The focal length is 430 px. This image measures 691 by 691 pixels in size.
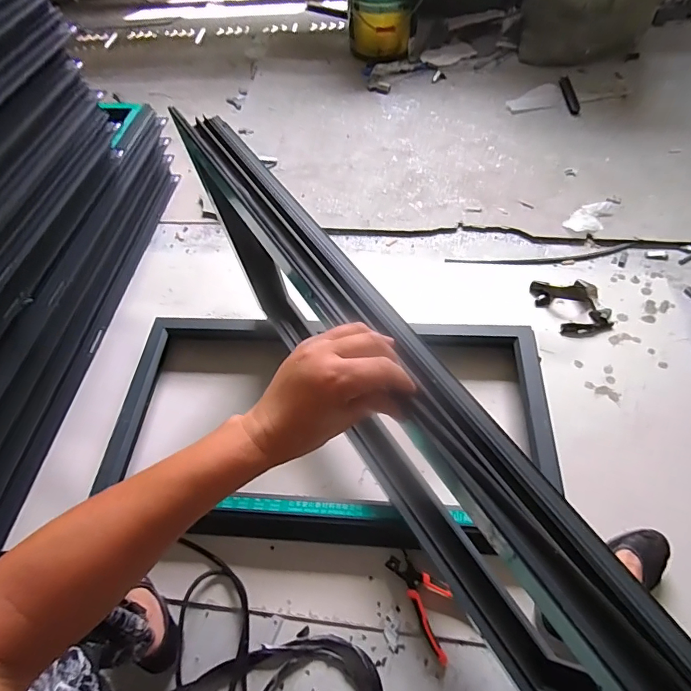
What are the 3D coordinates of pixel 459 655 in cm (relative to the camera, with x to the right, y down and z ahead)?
(18.5, 50.3, 70.3)

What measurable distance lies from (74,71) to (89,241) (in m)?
0.342

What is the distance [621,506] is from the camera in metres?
0.806

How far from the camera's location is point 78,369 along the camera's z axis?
1018 mm

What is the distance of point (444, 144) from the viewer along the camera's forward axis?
1.447 m

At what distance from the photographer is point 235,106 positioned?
64.99 inches

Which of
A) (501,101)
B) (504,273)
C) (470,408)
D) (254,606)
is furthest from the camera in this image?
(501,101)

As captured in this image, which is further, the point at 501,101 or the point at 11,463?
the point at 501,101

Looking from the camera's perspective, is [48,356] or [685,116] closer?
[48,356]

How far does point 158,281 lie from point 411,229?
28.47 inches

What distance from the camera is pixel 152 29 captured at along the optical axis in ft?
6.835

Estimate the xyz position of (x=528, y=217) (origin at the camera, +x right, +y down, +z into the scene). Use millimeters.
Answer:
(520, -363, 1233)

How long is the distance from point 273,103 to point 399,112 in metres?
0.485

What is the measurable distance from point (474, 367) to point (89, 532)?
2.769 feet

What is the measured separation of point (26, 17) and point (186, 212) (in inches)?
22.99

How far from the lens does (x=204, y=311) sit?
43.82 inches

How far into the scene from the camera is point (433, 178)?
4.420ft

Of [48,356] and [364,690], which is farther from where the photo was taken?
[48,356]

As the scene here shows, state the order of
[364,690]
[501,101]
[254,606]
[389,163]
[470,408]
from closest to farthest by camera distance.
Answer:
[470,408], [364,690], [254,606], [389,163], [501,101]

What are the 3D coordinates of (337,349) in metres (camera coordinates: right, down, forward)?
(-0.006, 0.003, 0.314)

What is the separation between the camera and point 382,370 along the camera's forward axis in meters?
0.314

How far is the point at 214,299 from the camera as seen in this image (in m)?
1.138

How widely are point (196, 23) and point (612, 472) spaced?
250.6 centimetres
